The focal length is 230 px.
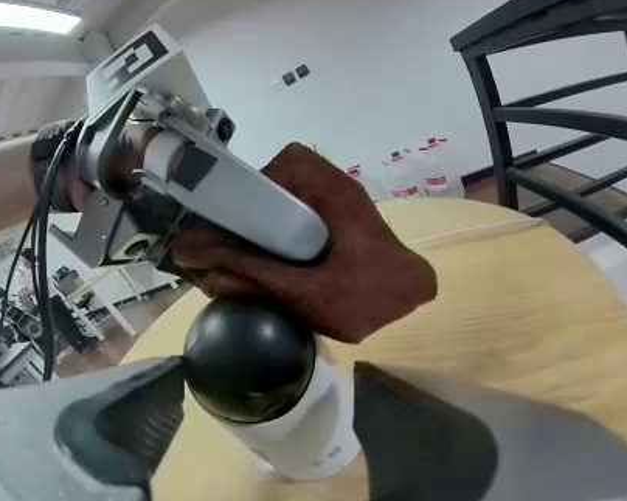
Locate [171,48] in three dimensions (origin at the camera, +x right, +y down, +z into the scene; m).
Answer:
(-0.071, -0.111, 0.087)

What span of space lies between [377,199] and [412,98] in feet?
2.570

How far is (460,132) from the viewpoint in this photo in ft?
5.136

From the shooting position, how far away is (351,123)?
163.7cm

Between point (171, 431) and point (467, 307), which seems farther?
point (467, 307)

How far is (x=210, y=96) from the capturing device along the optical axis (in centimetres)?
154.7

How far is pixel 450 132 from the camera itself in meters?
1.576

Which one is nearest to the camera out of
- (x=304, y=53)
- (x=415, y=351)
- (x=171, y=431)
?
(x=171, y=431)

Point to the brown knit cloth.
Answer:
(359, 252)

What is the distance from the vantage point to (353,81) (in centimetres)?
149.0

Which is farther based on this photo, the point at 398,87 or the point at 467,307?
the point at 398,87

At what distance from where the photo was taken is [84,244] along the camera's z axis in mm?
97

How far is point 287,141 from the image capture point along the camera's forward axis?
173.7 centimetres

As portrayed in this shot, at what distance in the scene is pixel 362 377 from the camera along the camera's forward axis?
8.3 centimetres

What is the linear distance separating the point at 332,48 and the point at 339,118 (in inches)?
20.12

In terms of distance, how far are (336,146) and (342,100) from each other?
34.6 cm

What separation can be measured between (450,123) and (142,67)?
6.618 feet

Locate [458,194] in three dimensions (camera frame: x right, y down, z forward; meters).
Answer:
(1.098, -0.409, 1.667)
